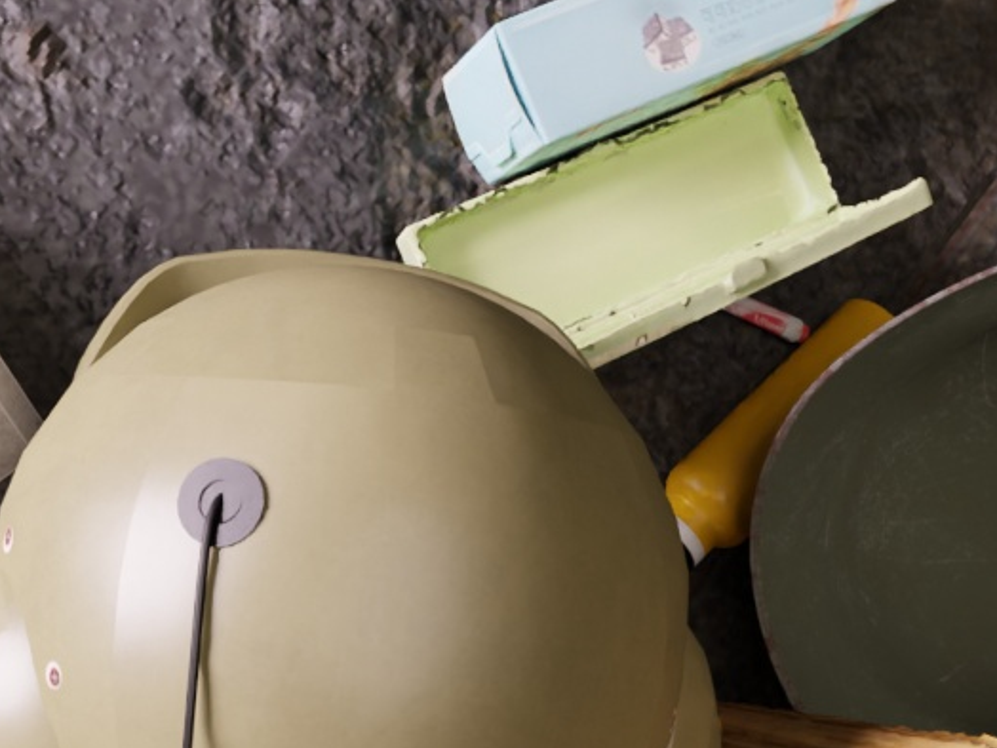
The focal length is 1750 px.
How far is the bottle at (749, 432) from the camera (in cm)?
74.2
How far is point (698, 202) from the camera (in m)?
0.652
